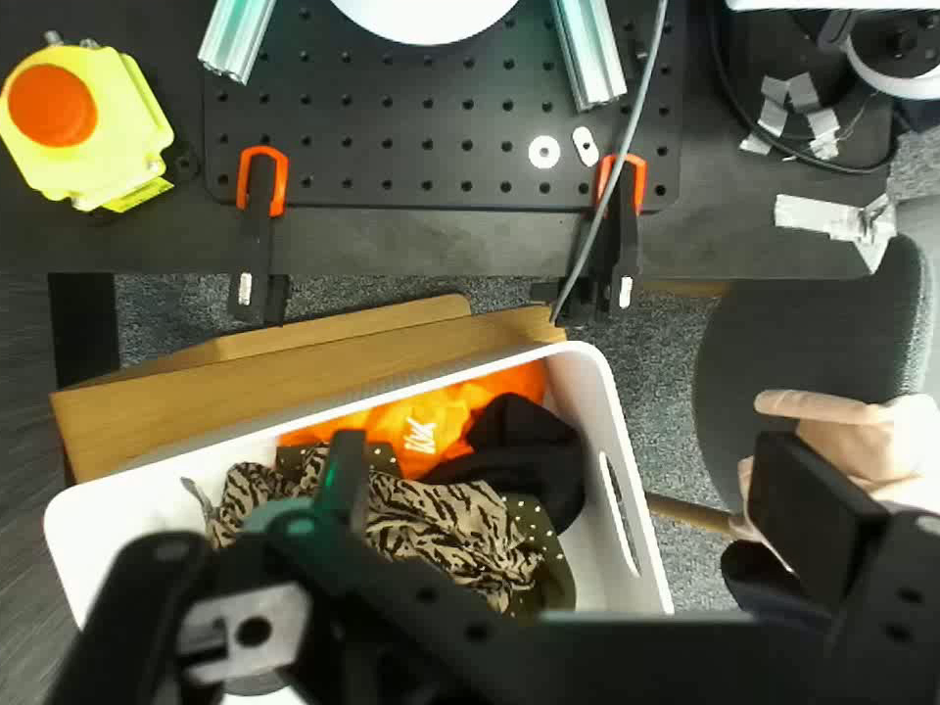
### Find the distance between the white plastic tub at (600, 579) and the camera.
25.2 inches

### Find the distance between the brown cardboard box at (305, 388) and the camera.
23.2 inches

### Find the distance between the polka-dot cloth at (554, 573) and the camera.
22.2 inches

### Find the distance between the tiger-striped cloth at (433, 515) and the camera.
21.6 inches

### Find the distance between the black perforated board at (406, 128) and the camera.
18.2 inches

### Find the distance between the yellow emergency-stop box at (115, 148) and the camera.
16.0 inches

